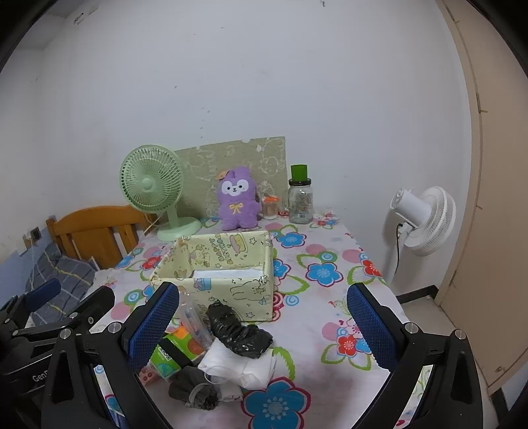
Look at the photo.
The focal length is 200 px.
Told to pick the object farther left in the photo, which should the robot choose: the purple plush or the white floor fan?
=> the purple plush
Which way do you tap the white floor fan, right or left in this view, to close the gap between it and the purple plush?
=> left
